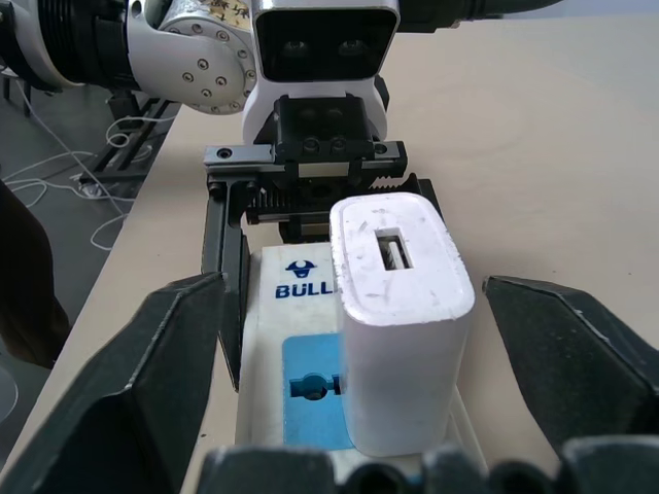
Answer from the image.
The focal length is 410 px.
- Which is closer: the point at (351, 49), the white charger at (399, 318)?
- The white charger at (399, 318).
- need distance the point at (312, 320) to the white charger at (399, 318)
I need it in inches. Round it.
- 2 in.
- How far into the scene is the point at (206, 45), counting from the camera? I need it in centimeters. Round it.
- 20 cm.
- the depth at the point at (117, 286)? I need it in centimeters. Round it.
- 19 cm.
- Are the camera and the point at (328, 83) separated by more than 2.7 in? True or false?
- True.
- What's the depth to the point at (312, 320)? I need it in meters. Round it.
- 0.13 m.
